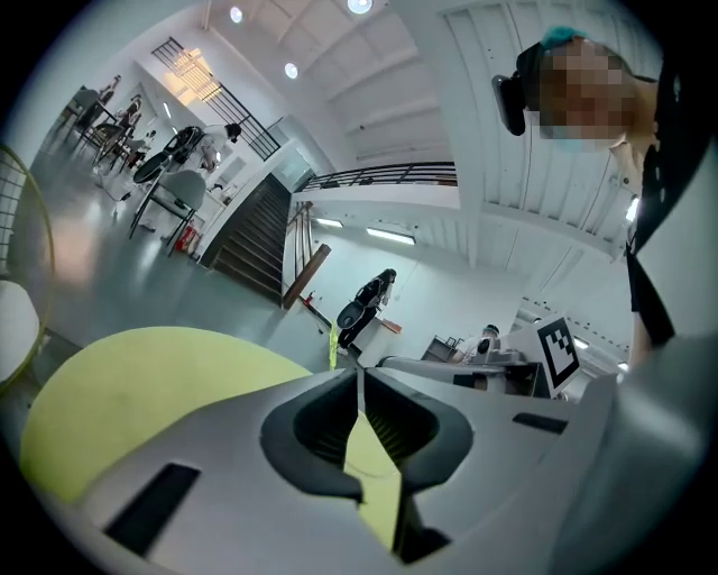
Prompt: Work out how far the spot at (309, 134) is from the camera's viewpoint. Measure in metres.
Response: 4.87

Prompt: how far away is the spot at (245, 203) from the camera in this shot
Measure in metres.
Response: 1.73

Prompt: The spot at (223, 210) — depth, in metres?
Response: 1.59

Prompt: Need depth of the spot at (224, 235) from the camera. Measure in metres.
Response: 1.70

